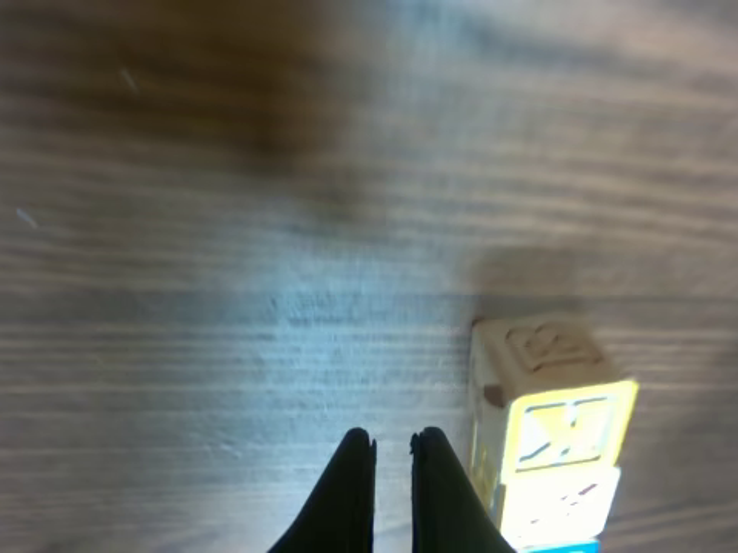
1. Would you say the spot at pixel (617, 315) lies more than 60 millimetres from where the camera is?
yes
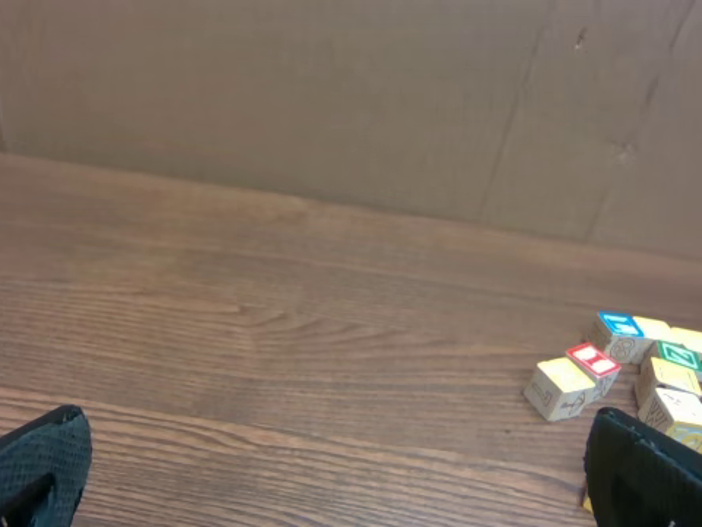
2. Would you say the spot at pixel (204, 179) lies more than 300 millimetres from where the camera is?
yes
